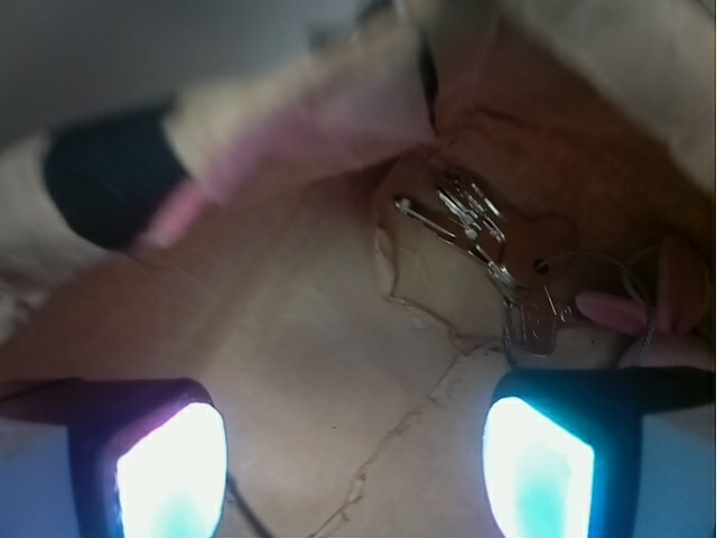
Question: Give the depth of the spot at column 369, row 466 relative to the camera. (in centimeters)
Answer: 14.1 centimeters.

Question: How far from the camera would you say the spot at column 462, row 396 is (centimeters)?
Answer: 14.0 centimeters.

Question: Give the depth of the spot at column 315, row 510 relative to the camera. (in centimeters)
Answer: 14.1 centimeters.

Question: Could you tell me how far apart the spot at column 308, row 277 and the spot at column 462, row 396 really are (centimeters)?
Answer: 7.6 centimeters.

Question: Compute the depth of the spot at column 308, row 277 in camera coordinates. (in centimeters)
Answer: 15.2 centimeters.

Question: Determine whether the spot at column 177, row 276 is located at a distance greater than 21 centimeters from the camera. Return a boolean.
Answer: False

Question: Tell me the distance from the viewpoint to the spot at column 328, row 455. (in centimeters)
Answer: 14.3 centimeters.

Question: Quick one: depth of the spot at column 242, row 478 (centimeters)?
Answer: 14.6 centimeters.

